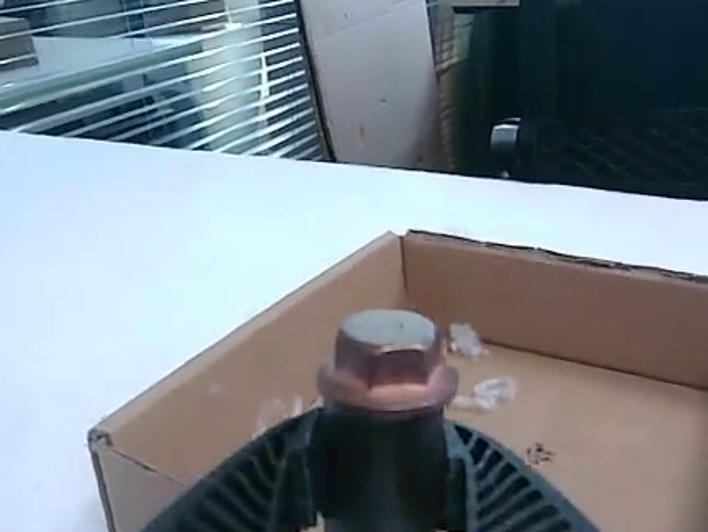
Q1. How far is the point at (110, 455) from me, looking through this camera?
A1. 22.1cm

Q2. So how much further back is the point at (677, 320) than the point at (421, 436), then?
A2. 18.0cm

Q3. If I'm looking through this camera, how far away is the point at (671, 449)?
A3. 27.2cm

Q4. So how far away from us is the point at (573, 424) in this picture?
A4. 28.9cm

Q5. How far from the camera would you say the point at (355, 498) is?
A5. 11.7cm

